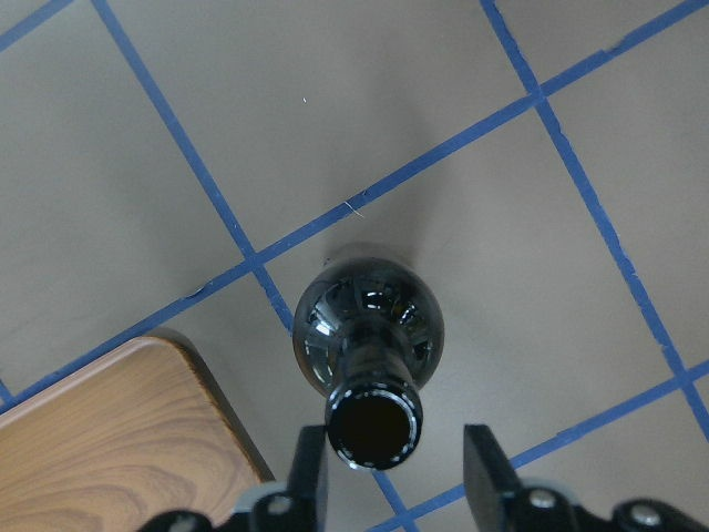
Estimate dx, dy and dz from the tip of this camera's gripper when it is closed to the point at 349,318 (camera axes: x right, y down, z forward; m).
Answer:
(-0.015, -0.036, 0.048)

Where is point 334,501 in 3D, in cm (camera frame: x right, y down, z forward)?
(-1.9, 19.2, 42.0)

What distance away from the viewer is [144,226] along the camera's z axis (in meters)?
0.40

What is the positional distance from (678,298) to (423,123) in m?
0.23

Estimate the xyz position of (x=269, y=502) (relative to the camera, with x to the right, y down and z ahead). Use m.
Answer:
(-0.019, 0.051, 0.112)

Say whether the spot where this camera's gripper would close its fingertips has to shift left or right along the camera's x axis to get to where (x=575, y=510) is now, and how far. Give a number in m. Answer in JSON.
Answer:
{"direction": "right", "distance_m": 0.037}

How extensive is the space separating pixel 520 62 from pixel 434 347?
0.804 feet

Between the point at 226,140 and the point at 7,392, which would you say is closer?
the point at 226,140

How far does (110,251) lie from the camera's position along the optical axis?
0.41 metres

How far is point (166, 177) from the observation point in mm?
395

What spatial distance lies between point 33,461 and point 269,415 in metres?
0.21

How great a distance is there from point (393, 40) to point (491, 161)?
11.2 cm

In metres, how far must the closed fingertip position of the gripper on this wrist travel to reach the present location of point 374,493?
0.29

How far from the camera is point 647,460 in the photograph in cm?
39.9

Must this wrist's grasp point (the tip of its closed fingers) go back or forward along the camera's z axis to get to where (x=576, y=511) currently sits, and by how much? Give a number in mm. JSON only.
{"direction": "back", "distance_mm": 46}

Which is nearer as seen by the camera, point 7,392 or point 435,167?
point 435,167

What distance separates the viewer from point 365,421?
5.95 inches

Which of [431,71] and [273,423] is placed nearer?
[431,71]

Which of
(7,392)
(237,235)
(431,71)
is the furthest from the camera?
(7,392)

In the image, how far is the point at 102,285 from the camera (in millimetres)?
409

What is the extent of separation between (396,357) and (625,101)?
0.30 meters

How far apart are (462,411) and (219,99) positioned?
0.30 meters

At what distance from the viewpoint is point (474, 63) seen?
37.0 cm

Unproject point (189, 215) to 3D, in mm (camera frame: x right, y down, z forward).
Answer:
(-129, -39, 397)

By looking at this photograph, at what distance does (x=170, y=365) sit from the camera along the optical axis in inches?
16.19

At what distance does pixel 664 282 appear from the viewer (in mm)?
381

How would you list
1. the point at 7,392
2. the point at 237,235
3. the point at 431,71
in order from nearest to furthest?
the point at 431,71 → the point at 237,235 → the point at 7,392
